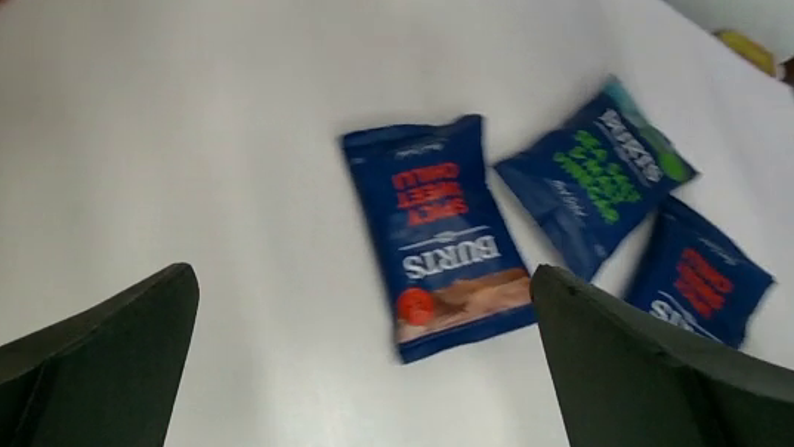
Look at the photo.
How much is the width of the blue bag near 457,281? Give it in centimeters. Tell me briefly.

Around 11.4 cm across.

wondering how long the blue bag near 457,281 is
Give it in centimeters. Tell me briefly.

I make the blue bag near 457,281 about 19.3 cm.

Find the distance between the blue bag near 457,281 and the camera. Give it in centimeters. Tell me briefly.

The depth is 47.7 cm.

